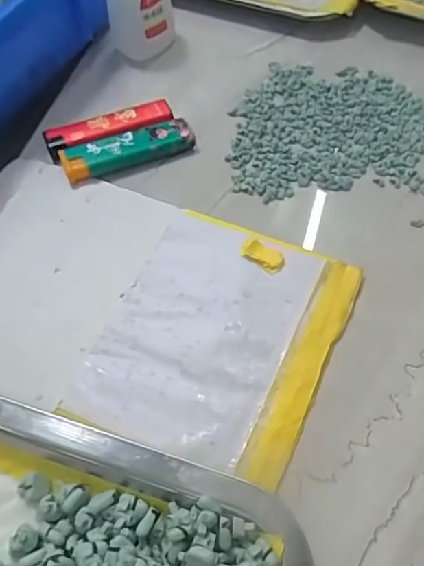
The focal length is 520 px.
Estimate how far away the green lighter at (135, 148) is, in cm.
31.7
